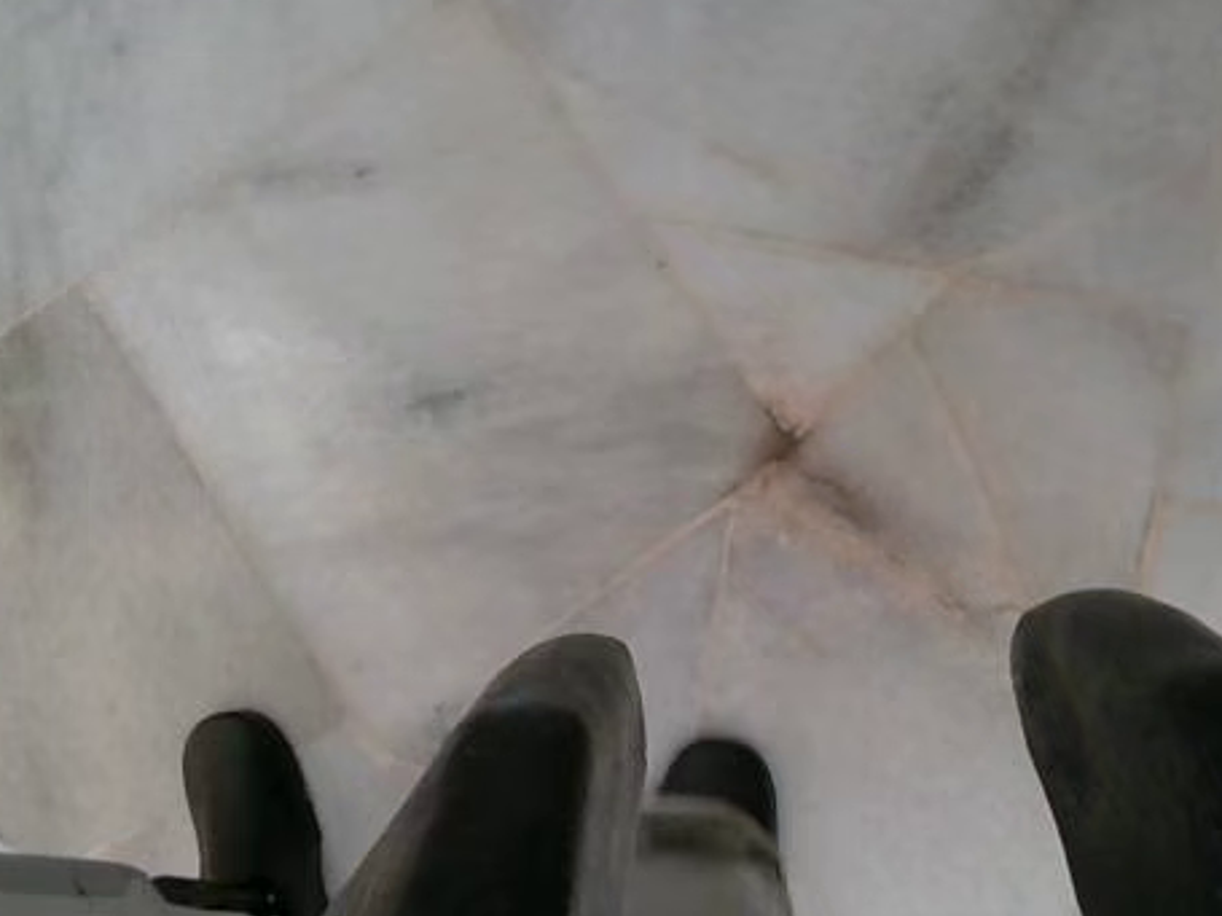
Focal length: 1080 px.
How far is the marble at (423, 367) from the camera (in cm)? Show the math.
Actual size ≈ 36.2 cm
Edges: (268, 150), (590, 600)
Apparent size = sqrt((590 - 268)^2 + (600 - 150)^2) = 553 px
Distance from the camera = focal length * actual size / apparent size = 1080 * 36.2 / 553 = 70.7 cm
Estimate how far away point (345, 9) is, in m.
0.695
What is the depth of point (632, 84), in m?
0.674
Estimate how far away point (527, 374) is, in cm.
67.8
